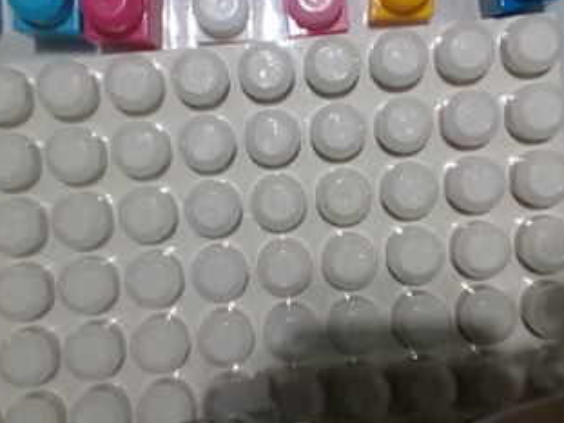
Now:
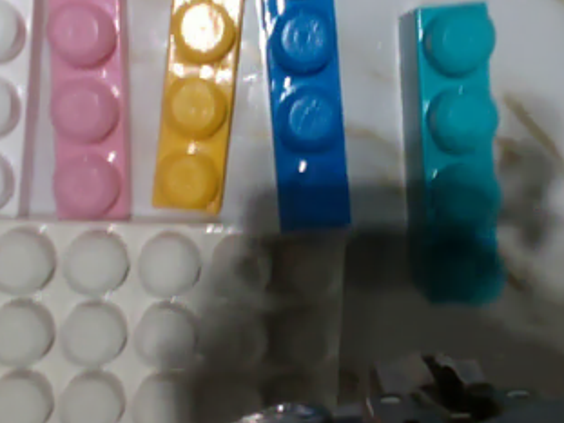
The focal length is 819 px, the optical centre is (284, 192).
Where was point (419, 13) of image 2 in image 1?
out of view
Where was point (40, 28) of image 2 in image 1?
out of view
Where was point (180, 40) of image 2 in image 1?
out of view
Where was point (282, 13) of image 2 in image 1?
out of view
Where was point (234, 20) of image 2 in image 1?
out of view
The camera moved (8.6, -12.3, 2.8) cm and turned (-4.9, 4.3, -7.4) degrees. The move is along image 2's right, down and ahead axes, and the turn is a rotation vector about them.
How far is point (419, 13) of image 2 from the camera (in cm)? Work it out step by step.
Match in image 1: out of view, so can't triangulate
Depth by eye ≈ 34.9 cm
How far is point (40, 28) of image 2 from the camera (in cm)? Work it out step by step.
Match in image 1: out of view, so can't triangulate
Depth by eye ≈ 36.9 cm
